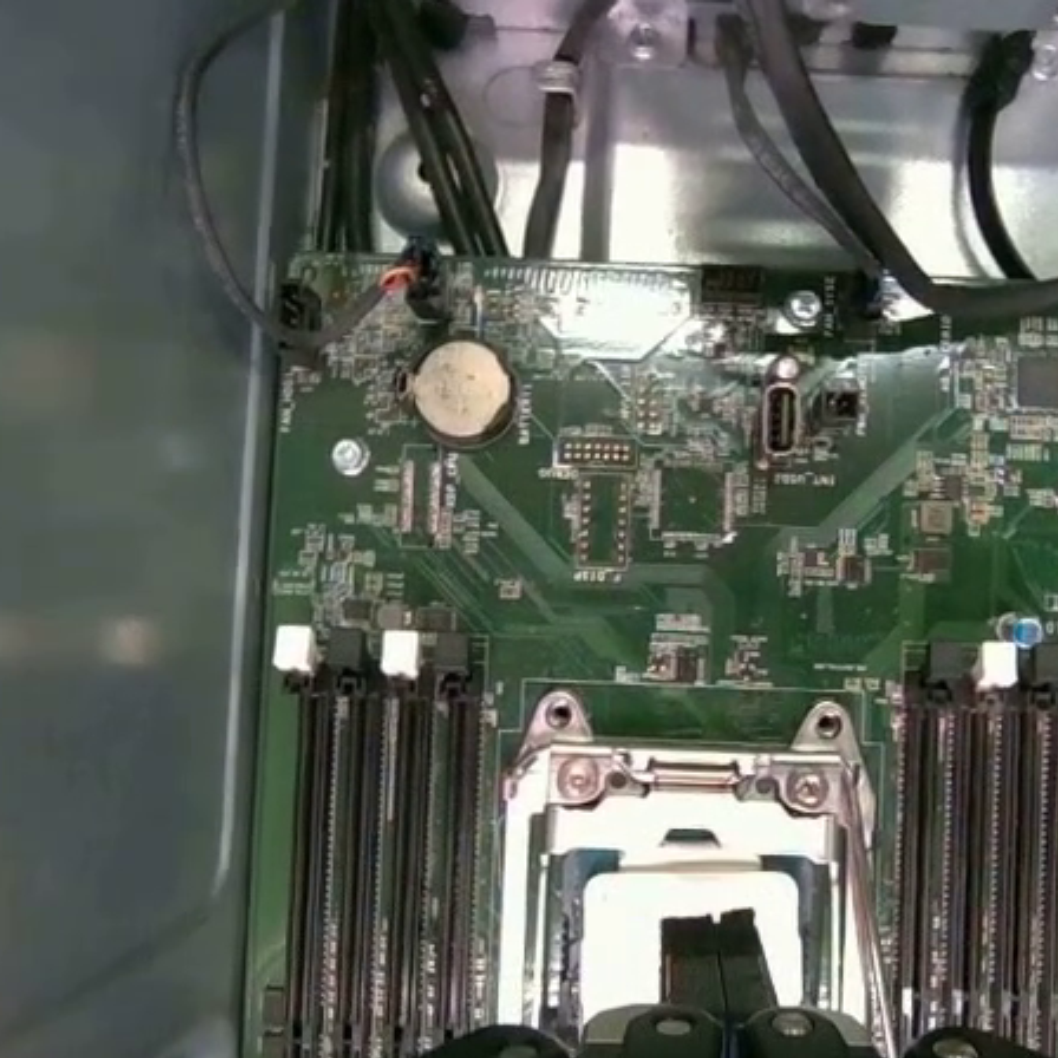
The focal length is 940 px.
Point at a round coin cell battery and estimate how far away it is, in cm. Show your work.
Location: (464, 390)
Endpoints: (426, 350), (502, 434)
Apparent size = √((502 - 426)² + (434 - 350)²) = 113 px
True size ≈ 2.3 cm
Distance = focal length × true size / apparent size = 940 × 2.3 / 113 = 19.1 cm
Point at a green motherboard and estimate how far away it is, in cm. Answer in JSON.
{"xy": [690, 532], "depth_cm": 19.7}
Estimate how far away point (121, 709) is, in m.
0.148
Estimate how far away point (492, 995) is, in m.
0.191
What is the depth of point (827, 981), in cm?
19.1
